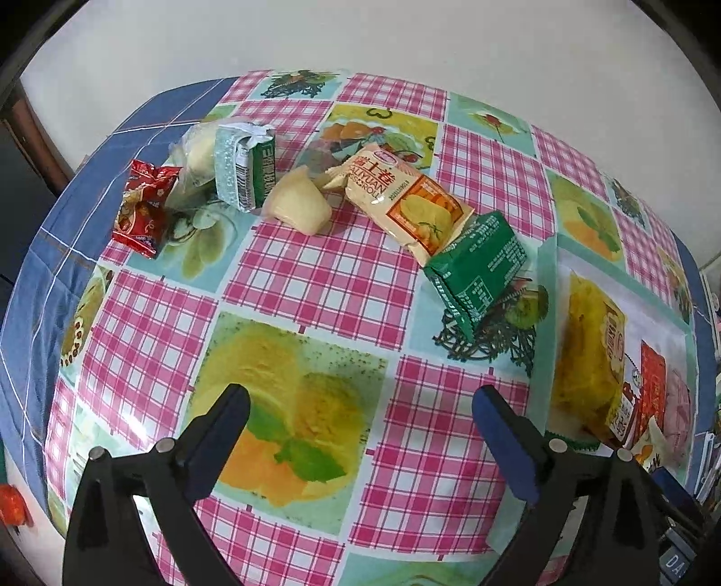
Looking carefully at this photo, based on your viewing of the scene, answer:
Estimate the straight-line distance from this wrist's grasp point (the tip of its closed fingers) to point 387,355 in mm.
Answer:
39

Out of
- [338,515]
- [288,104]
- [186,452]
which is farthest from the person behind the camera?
[288,104]

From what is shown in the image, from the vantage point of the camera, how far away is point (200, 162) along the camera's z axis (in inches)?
6.89

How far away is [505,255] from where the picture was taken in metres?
0.161

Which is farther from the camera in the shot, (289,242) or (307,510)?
(289,242)

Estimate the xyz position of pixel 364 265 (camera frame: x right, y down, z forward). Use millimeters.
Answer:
(3, -30, 186)

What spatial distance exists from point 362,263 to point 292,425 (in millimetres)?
114

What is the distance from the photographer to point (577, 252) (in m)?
0.175

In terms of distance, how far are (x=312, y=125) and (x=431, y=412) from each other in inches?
10.95

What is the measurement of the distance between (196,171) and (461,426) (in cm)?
27.1

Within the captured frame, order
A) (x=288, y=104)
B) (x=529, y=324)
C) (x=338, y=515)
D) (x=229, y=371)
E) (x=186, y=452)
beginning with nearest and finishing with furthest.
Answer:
(x=186, y=452), (x=338, y=515), (x=229, y=371), (x=529, y=324), (x=288, y=104)

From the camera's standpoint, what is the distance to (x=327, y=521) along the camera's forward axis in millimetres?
126

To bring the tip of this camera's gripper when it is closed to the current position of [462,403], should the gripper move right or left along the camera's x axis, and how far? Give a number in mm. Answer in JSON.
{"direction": "right", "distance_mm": 64}

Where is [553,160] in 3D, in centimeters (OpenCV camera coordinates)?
(23.7, -18.3, 24.0)

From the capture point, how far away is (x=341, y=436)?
0.482 feet

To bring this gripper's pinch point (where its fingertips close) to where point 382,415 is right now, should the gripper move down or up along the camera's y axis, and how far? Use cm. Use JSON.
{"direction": "down", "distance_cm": 2.6}

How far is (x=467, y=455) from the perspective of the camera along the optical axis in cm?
14.4

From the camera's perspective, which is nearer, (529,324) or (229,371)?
(229,371)

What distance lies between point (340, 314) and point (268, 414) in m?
0.076

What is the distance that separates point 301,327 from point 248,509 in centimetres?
12.2

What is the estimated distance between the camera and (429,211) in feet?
0.578

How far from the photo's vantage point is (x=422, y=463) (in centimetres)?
14.2

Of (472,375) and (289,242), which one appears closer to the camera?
(472,375)

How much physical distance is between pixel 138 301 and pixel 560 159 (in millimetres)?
475

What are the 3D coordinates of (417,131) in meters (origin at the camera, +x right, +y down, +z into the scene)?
(0.058, -0.181, 0.234)

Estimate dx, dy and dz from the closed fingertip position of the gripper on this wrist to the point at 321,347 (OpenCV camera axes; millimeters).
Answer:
(-23, -12, 34)

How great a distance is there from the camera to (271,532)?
0.396ft
